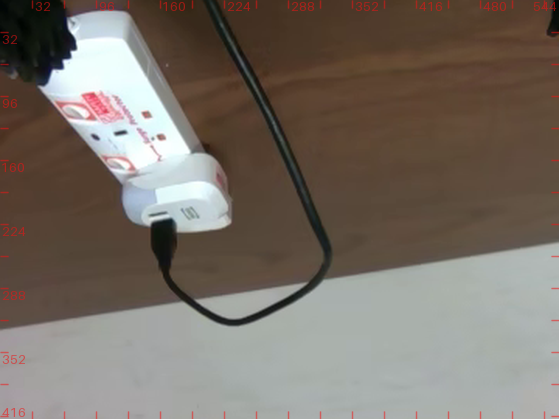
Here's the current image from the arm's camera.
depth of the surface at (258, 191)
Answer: 17.3 inches
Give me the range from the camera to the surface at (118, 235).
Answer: 19.0 inches
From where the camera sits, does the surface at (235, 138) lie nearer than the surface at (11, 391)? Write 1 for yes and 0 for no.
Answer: 1
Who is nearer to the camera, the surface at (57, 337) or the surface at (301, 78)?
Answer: the surface at (301, 78)
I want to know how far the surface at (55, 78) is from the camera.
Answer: 11.3 inches
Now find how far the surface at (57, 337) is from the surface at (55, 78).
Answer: 18.3 inches
